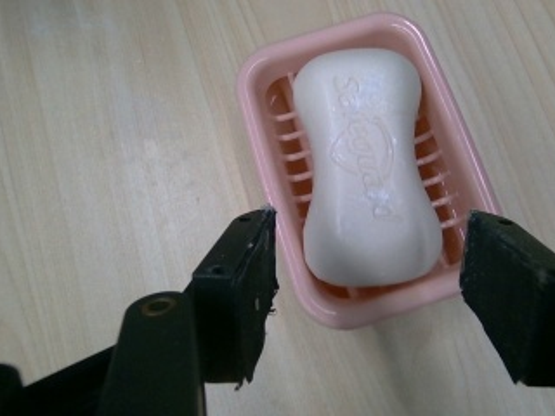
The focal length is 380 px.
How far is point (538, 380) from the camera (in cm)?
7.3
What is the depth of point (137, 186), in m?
0.184
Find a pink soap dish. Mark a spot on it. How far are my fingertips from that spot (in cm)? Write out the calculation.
Where the fingertips would meet: pixel (361, 236), depth ≈ 11.2 cm
Pink soap dish: pixel (342, 307), depth ≈ 14.0 cm
Ahead = object depth - fingertip depth = 14.0 - 11.2 = 2.8 cm
Right of the fingertips ≈ -0.5 cm
Down from the fingertips ≈ 2.8 cm
Straight-line distance = √(ahead² + right² + down²) = √(2.8² + (-0.5)² + 2.8²) = 4.0 cm
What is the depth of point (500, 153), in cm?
18.0
